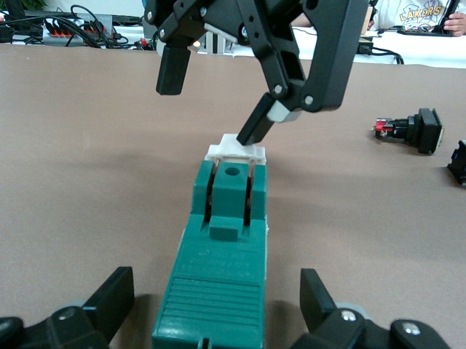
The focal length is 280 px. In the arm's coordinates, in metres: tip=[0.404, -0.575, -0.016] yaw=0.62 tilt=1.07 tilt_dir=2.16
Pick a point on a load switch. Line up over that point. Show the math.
Load switch: at (226, 240)
Spot straight below the gripper: (217, 284)
Gap right in the picture ≈ 0.004 m
Gap up in the picture ≈ 0.000 m
Picture right, in the arm's axes = (cos(yaw), sin(yaw)) = (cos(0.62), sin(0.62)) = (0.814, 0.581)
Picture up, in the arm's axes = (-sin(yaw), cos(yaw)) = (-0.581, 0.814)
Move = gap right × picture right + gap up × picture up = 0.004 × (0.814, 0.581) + 0.000 × (-0.581, 0.814) = (0.003, 0.002) m
New position = tip + move = (0.404, -0.575) + (0.003, 0.002) = (0.407, -0.573) m
Length of the move = √(0.003² + 0.002²) = 0.004 m
Already lined up (within 0.02 m)? 0.004 < 0.02, so yes
